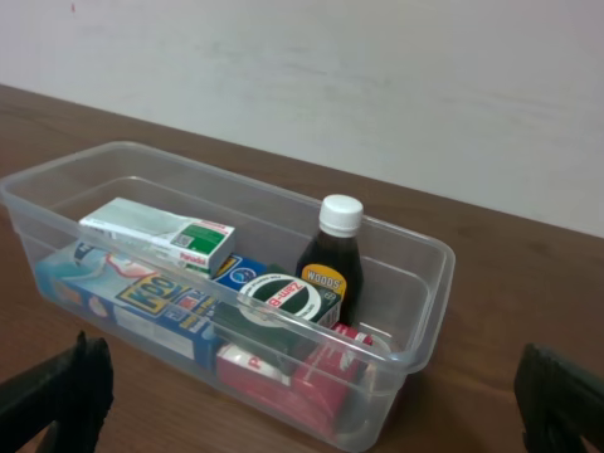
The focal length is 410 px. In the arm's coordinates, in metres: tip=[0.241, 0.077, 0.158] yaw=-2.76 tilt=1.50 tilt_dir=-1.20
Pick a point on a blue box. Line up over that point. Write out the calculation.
Blue box: at (92, 278)
Spot straight below the gripper: below the picture
Error right in the picture ≈ -0.162 m
Error up in the picture ≈ 0.188 m
Picture right, in the arm's axes = (cos(yaw), sin(yaw)) = (cos(-2.76), sin(-2.76)) = (-0.928, -0.372)
Picture up, in the arm's axes = (-sin(yaw), cos(yaw)) = (0.372, -0.928)
Move = error right × picture right + error up × picture up = -0.162 × (-0.928, -0.372) + 0.188 × (0.372, -0.928) = (0.220, -0.114) m
Goal = tip + move = (0.241, 0.077) + (0.220, -0.114) = (0.461, -0.037) m
Distance to move = √(0.220² + (-0.114)²) = 0.248 m
Lined up already (within 0.02 m)? 0.248 ≥ 0.02, so no
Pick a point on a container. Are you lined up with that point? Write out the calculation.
Container: at (53, 193)
Spot straight below the gripper: below the picture
Error right in the picture ≈ -0.210 m
Error up in the picture ≈ 0.239 m
Picture right, in the arm's axes = (cos(yaw), sin(yaw)) = (cos(-2.76), sin(-2.76)) = (-0.928, -0.372)
Picture up, in the arm's axes = (-sin(yaw), cos(yaw)) = (0.372, -0.928)
Move = error right × picture right + error up × picture up = -0.210 × (-0.928, -0.372) + 0.239 × (0.372, -0.928) = (0.284, -0.144) m
Goal = tip + move = (0.241, 0.077) + (0.284, -0.144) = (0.525, -0.067) m
Distance to move = √(0.284² + (-0.144)²) = 0.318 m
Lined up (within 0.02 m)? 0.318 ≥ 0.02, so no
